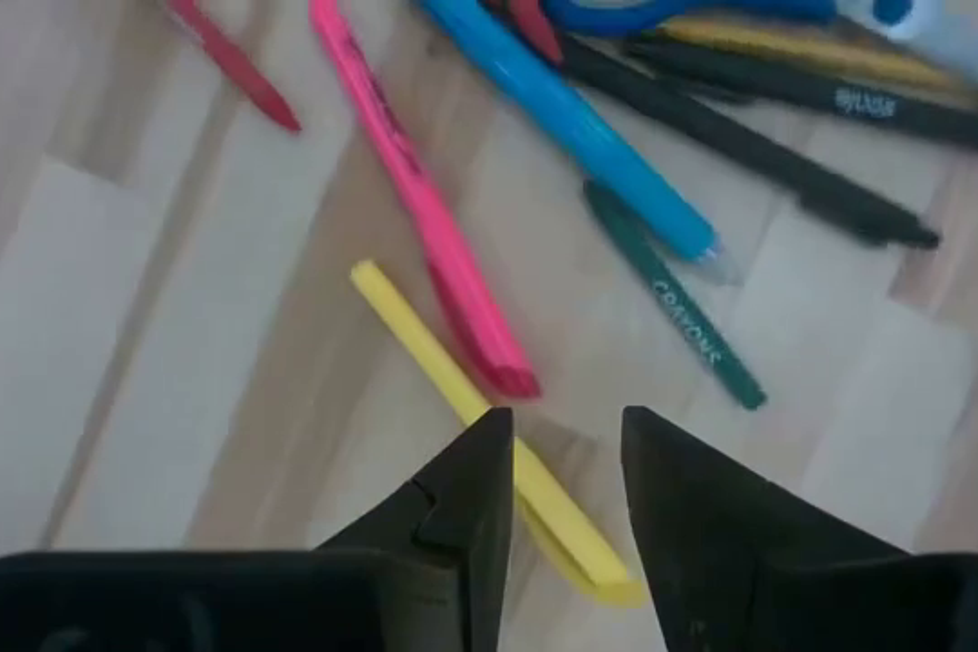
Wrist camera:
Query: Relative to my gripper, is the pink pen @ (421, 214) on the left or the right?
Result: left
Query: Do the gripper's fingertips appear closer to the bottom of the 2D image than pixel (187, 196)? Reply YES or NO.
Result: YES
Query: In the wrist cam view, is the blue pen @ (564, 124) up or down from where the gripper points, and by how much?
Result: up 2.0 inches
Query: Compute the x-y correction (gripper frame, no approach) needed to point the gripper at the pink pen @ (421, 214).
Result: left 1.5 inches; up 1.0 inches
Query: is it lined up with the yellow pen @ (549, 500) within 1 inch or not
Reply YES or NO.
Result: NO
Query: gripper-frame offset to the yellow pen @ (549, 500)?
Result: right 0.1 inches; down 2.4 inches; forward 2.4 inches
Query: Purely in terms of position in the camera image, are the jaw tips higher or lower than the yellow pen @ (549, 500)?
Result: higher
